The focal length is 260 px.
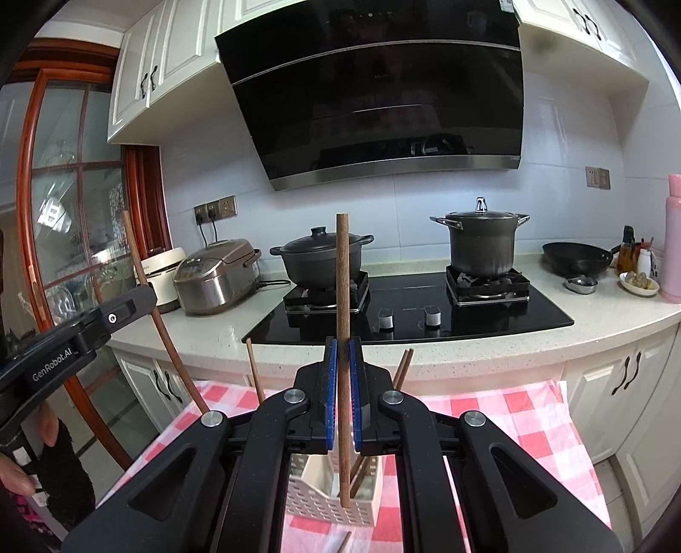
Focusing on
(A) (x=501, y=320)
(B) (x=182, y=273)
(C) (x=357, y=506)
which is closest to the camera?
(C) (x=357, y=506)

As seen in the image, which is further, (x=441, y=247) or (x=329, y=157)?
(x=441, y=247)

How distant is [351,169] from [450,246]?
41.2 cm

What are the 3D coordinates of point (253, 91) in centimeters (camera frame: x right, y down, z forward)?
(-27.3, -58.8, 62.5)

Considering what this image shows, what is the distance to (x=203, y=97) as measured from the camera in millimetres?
727

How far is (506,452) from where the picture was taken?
48 millimetres

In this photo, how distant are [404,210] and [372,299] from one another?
1.286 feet

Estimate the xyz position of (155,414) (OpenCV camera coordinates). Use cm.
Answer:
(-82.7, 59.2, 83.0)

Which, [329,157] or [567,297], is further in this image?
[329,157]

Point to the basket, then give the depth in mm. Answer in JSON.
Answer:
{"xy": [324, 506], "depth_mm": 217}

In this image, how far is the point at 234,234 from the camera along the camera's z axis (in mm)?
1110

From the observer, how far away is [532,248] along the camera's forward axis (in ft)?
2.799

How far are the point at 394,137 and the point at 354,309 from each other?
0.538m

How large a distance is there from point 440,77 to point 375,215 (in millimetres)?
559

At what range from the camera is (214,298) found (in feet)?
2.599

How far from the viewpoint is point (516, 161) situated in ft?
2.255

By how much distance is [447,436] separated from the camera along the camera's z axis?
65mm

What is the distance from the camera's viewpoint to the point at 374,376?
0.305ft
